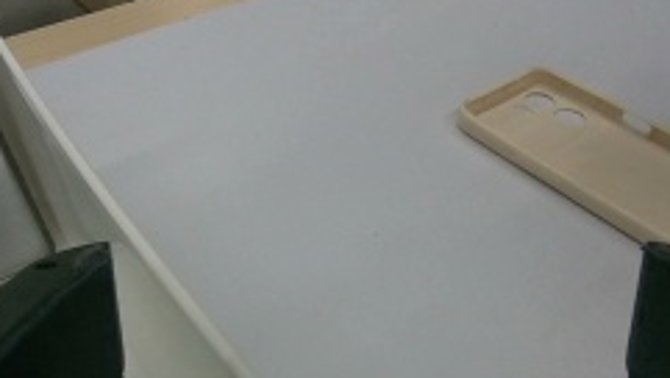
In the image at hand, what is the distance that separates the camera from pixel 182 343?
0.139 meters

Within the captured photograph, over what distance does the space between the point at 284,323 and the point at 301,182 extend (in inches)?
3.52

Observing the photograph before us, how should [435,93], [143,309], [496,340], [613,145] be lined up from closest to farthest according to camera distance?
[143,309] → [496,340] → [613,145] → [435,93]

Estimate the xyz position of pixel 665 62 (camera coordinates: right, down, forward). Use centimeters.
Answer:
(22.4, -8.5, 41.5)

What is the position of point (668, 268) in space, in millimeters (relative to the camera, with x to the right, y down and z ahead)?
(48, 12, 87)

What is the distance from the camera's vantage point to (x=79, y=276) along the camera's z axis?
0.269ft

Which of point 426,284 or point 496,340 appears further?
point 426,284

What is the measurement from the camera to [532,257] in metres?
0.272

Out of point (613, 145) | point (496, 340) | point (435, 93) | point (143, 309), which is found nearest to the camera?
point (143, 309)

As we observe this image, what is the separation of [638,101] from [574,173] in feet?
0.320

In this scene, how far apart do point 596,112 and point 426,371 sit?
0.221 metres

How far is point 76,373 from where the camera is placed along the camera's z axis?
0.257 ft

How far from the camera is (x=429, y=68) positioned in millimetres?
401

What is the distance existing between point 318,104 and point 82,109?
136mm

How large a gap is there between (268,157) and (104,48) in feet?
0.538

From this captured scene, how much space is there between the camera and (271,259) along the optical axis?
263 mm

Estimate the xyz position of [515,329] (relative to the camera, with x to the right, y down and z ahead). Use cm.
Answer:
(7.3, 5.7, 24.0)

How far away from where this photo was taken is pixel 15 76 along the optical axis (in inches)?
7.56

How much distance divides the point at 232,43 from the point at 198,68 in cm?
3.9

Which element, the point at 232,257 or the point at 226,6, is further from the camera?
the point at 226,6

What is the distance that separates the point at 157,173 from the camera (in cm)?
30.6

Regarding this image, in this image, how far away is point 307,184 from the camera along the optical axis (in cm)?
30.5

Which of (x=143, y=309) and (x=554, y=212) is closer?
(x=143, y=309)
